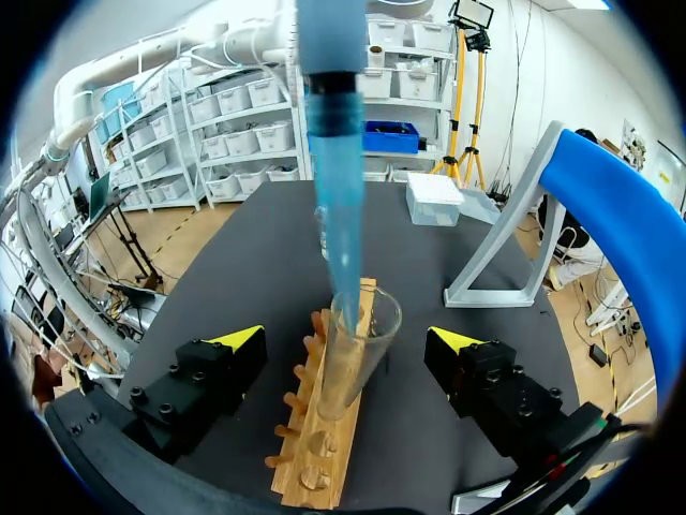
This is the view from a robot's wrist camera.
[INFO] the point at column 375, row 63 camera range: 110.4 centimeters.
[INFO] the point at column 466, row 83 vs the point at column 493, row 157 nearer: The point at column 466, row 83.
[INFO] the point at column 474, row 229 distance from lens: 43.9 centimeters.
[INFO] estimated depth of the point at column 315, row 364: 22.7 centimeters.
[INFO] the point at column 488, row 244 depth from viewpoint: 23.1 centimeters.
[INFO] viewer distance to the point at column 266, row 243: 42.8 centimeters.
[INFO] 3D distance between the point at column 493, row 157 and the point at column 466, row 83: 84.2 centimeters.
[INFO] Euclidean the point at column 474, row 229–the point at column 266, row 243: 43.9 centimeters.
